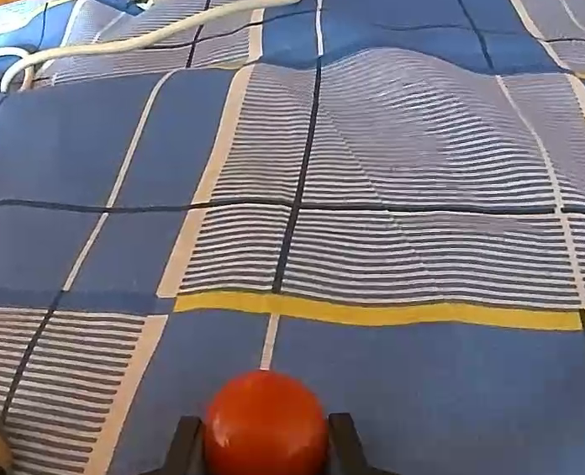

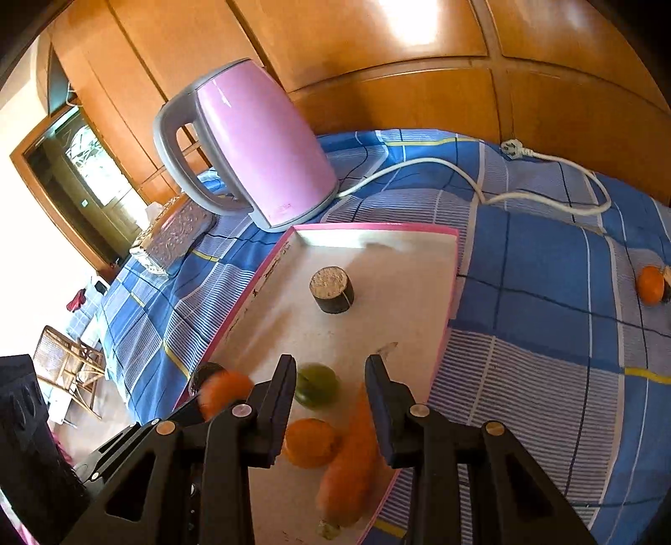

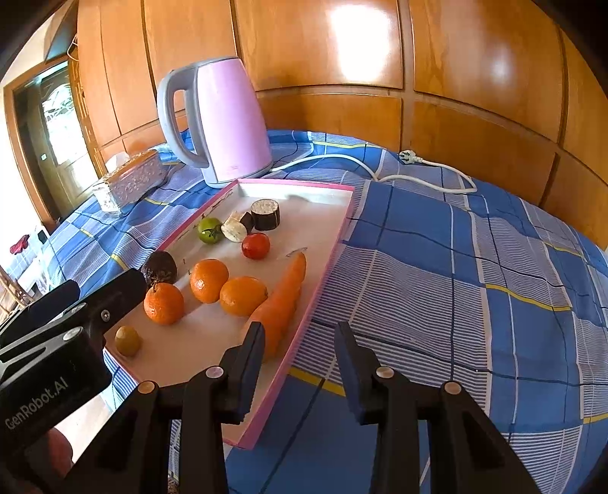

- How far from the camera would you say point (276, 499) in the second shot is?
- roughly 13.8 centimeters
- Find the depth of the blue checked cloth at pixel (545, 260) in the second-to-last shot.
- roughly 17.1 centimeters
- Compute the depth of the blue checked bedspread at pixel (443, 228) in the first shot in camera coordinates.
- roughly 16.5 centimeters
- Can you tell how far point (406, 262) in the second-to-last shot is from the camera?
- roughly 22.8 centimeters
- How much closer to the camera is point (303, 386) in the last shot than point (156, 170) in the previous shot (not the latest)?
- 65.8 centimeters
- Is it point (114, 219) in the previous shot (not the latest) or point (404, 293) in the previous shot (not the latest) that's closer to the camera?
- point (404, 293) in the previous shot (not the latest)
